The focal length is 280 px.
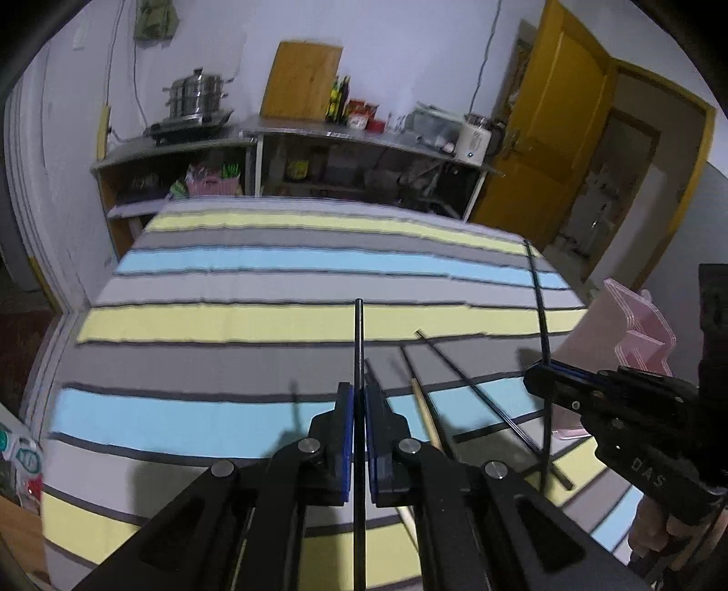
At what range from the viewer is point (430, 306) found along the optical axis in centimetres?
31.2

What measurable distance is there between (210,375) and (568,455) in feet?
1.151

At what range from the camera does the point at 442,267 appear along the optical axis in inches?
14.83

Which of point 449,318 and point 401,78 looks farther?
point 401,78

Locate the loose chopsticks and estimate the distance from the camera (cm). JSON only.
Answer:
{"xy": [475, 387], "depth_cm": 24.4}

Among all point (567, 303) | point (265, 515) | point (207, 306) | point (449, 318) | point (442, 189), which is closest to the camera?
point (265, 515)

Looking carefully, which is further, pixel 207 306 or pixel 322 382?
pixel 207 306

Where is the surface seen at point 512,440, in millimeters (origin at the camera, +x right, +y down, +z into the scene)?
(139, 113, 211)

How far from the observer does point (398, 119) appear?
1186 mm

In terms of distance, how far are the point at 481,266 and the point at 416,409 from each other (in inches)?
11.39

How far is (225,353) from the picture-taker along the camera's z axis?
21.7 centimetres

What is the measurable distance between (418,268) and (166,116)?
149.6 cm

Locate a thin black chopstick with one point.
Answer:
(358, 346)

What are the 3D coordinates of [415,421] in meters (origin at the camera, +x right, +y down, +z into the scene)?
(0.044, 0.084, 0.212)

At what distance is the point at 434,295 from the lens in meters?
0.327

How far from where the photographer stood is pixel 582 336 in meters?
0.215

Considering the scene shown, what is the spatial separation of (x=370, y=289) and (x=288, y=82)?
4.299ft

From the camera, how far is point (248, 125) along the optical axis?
0.848 m

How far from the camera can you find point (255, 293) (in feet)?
0.891
